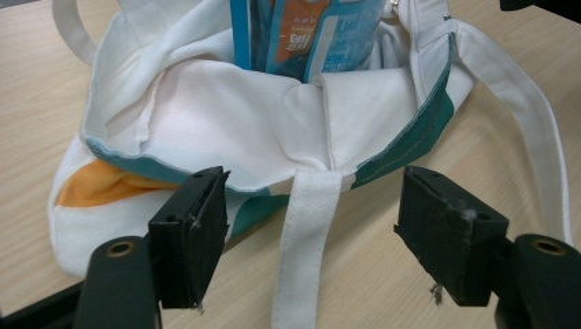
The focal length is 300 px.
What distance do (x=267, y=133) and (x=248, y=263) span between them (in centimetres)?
8.2

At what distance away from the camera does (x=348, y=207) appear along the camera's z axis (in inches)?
7.56

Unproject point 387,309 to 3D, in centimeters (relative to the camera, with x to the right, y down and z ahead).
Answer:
(5.1, 7.7, 15.7)

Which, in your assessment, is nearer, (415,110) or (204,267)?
(204,267)

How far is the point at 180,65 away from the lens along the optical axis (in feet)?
0.662

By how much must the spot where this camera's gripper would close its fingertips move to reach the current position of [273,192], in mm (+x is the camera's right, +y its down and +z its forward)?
(-18, 7, 38)

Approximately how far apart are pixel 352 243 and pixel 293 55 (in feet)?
0.402

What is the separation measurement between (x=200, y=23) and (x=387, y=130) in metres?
0.149

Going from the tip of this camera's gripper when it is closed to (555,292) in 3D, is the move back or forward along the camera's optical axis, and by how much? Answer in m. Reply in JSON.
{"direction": "back", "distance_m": 0.061}

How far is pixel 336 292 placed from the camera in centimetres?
16.0

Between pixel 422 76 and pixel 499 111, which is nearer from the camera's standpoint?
pixel 422 76

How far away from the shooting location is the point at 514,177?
0.218 m

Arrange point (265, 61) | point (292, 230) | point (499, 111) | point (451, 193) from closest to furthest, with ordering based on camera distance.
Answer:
point (451, 193) < point (292, 230) < point (265, 61) < point (499, 111)

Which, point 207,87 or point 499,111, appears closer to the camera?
point 207,87

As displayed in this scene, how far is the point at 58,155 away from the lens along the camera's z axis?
0.662 feet

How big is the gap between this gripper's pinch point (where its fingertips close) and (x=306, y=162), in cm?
8.2

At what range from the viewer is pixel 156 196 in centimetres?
17.6

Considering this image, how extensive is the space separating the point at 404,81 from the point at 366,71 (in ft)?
0.107

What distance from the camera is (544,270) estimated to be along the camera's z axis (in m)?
0.057

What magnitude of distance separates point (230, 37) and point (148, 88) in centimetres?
6.5

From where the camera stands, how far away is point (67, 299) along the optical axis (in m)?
0.060

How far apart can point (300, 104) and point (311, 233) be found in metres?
0.088

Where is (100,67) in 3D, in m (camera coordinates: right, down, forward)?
(-0.112, -0.057, 0.173)

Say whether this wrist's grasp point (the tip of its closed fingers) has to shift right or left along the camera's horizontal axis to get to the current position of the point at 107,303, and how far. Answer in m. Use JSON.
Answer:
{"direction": "left", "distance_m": 0.042}

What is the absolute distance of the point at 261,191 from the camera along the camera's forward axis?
0.148 metres

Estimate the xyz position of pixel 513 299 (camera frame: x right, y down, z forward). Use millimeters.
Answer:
(46, 28, 61)

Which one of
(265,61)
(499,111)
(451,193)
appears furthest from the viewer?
(499,111)
